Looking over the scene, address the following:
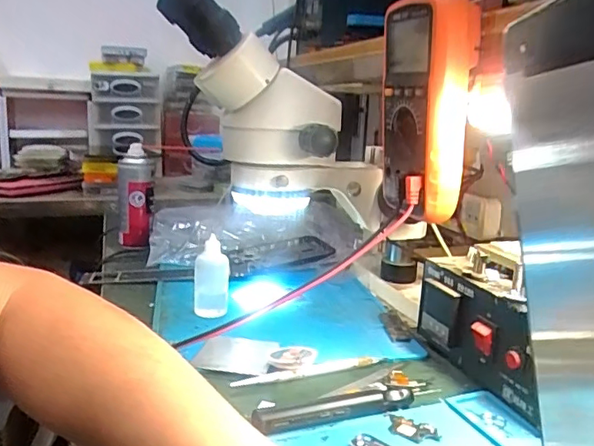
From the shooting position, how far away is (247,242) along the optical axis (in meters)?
0.784

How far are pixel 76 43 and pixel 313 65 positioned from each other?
71.5 cm

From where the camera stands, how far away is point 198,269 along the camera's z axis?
55.1 centimetres

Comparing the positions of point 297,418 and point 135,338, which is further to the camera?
point 297,418

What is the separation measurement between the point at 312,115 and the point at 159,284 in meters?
0.285

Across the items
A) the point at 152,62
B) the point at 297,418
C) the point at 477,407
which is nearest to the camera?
the point at 297,418

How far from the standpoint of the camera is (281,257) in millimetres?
756

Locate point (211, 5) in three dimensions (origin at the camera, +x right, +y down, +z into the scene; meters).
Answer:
(-0.085, -0.216, 0.534)

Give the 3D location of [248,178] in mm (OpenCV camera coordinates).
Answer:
(-51, -48, 572)

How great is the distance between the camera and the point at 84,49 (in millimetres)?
1212

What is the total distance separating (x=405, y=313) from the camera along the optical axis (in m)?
0.594

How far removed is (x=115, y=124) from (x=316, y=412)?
1.026 metres

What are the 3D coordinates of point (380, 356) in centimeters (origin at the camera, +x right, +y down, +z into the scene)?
(7.6, 12.2, 49.0)

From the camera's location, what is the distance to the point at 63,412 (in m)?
0.289

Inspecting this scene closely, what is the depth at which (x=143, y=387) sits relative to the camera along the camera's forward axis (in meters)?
0.272

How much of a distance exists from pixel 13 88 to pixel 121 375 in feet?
3.974

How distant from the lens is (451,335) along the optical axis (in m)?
0.461

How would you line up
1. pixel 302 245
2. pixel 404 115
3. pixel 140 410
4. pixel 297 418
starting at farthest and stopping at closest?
pixel 302 245
pixel 404 115
pixel 297 418
pixel 140 410

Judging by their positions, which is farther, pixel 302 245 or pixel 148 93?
pixel 148 93

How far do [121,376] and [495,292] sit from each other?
289 mm

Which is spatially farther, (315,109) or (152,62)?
(152,62)

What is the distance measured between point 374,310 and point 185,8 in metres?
0.375

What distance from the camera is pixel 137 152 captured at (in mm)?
789
